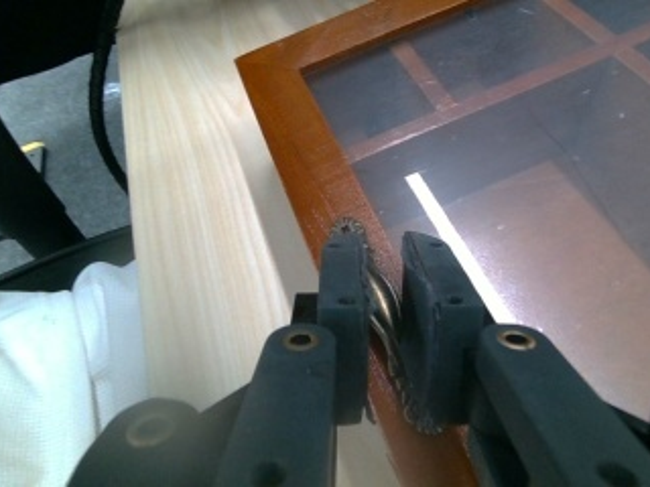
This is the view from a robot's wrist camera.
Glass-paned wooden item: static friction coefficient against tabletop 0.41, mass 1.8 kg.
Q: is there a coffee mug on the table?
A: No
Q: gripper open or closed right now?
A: Mostly closed
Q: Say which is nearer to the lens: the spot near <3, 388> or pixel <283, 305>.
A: Between the spot near <3, 388> and pixel <283, 305>, the one closer to the camera is pixel <283, 305>.
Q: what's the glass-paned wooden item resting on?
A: Light wood tabletop
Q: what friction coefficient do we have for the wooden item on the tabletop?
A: The static friction coefficient is 0.41.
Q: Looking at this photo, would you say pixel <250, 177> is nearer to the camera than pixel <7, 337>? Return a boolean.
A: true
